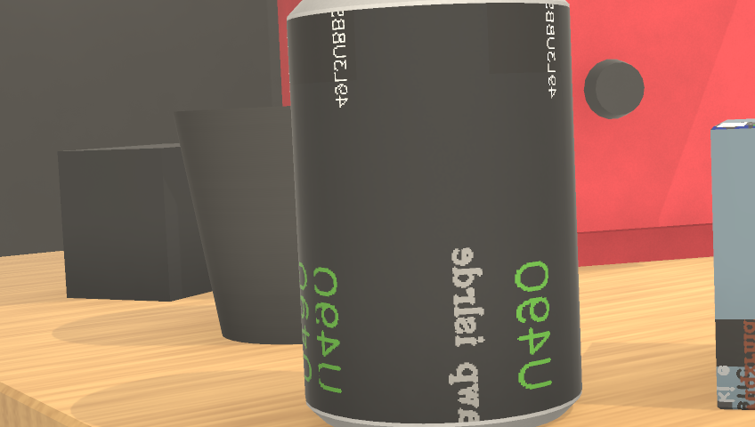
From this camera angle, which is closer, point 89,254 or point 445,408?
point 445,408

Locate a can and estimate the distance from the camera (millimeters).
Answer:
(435,211), 309 millimeters

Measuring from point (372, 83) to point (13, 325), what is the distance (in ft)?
0.908

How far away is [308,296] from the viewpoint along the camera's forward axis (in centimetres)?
33.3

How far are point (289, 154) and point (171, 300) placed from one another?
16.2 cm

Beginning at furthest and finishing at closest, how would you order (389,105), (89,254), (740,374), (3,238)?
1. (3,238)
2. (89,254)
3. (740,374)
4. (389,105)

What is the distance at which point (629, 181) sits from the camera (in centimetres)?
62.7

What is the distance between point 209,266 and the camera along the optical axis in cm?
47.4

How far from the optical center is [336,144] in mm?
317

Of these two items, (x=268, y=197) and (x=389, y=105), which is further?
(x=268, y=197)

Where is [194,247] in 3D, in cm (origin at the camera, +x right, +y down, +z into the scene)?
(-8.4, 1.6, 59.5)

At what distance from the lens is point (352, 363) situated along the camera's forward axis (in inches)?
12.61

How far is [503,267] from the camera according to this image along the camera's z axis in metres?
0.313

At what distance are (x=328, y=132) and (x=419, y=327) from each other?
53mm

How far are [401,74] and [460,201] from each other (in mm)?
33

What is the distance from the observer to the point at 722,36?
2.077 feet

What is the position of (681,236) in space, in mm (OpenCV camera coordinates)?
(152, 11, 648)

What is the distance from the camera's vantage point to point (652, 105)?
62.7 cm
